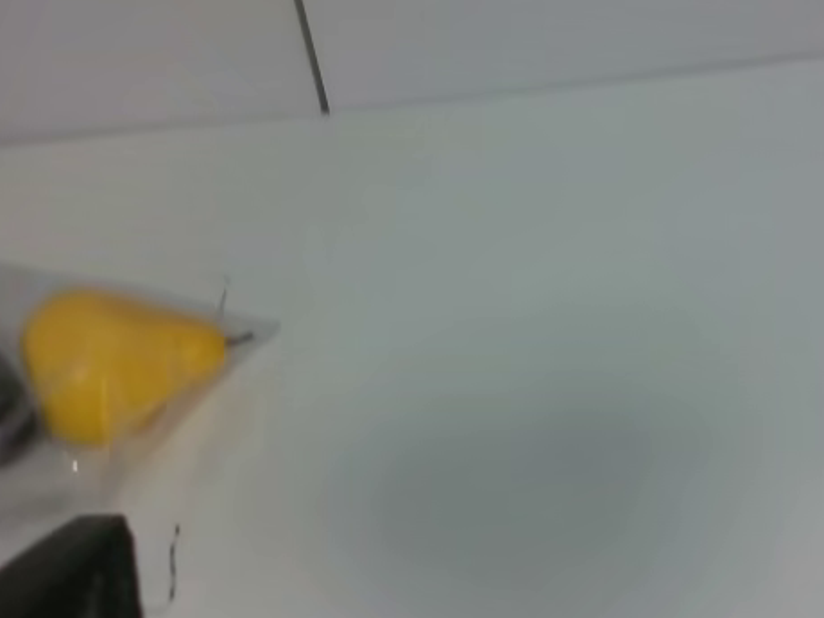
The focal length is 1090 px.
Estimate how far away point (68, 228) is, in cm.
65.6
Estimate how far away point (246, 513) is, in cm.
49.1
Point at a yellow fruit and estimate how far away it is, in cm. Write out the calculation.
Pixel: (115, 357)
Edge pixels: (76, 289), (157, 411)
Size in the image = sqrt((157 - 76)^2 + (411 - 289)^2) = 146 px
True size: about 7.1 cm
Depth = focal length * true size / size in the image = 1090 * 7.1 / 146 = 53.0 cm
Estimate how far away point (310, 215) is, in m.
0.644
